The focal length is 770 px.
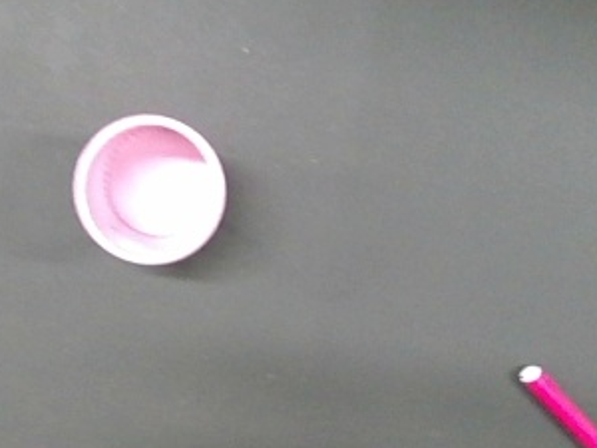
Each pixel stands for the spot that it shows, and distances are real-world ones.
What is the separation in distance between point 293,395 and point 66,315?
0.603 feet

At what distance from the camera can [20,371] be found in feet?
1.848

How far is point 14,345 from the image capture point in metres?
0.561

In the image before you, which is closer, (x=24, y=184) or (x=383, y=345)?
(x=24, y=184)

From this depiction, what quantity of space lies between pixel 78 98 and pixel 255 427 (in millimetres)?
280

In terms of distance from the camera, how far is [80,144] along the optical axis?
0.555 meters

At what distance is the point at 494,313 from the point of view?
60.0cm

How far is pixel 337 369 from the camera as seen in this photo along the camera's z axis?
590 mm

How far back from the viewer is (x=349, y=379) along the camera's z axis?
59.2cm

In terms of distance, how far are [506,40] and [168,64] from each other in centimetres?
23.7

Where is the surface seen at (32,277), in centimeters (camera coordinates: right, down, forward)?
(-19.9, 4.0, 55.8)

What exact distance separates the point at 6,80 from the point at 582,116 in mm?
411

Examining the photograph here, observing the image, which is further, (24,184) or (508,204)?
(508,204)

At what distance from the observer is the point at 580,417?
1.973 ft

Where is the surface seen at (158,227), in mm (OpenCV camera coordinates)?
(-100, 3, 546)

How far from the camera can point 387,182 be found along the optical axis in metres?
0.582

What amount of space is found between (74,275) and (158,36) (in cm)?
18.2

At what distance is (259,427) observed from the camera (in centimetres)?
58.8

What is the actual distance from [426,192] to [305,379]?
16.4 cm

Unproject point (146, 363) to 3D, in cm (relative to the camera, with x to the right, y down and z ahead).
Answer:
(-11.6, 10.6, 57.3)
